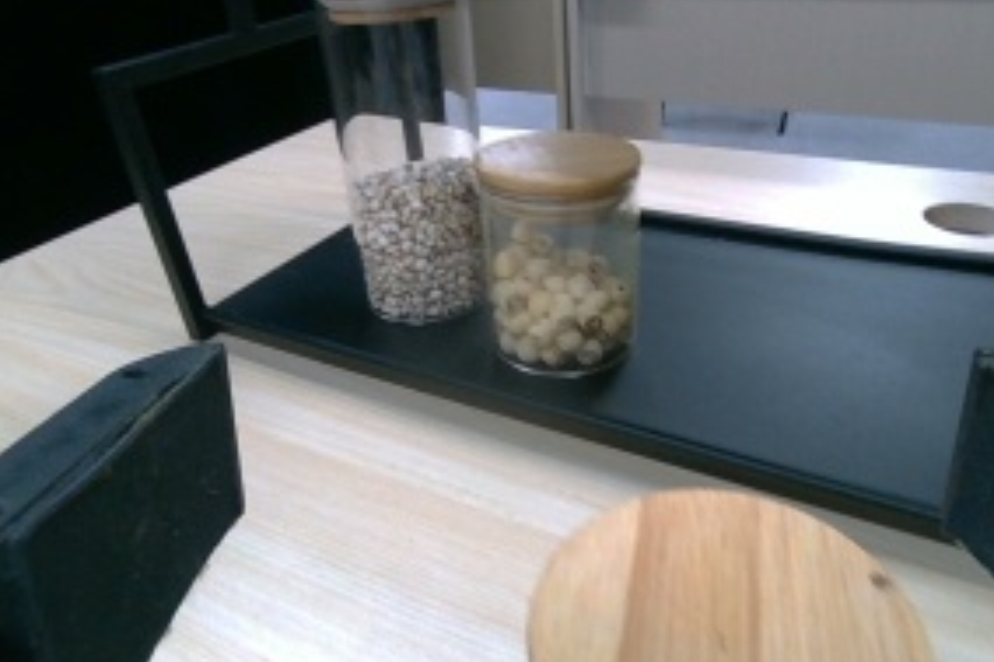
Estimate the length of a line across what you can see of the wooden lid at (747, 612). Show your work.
Physical size ~ 8.1 cm
Opposite edges: (530, 612), (915, 612)
Size in pixels = 915 - 530 = 385 px
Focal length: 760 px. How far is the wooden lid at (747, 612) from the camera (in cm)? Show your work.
Distance from the camera = focal length * physical size / size in pixels = 760 * 8.1 / 385 = 16.0 cm
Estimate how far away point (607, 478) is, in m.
0.31
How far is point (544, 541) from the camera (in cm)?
28.1
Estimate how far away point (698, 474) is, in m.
0.30
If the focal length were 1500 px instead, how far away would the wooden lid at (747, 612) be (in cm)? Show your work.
Distance from the camera = focal length * physical size / size in pixels = 1500 * 8.1 / 385 = 31.6 cm
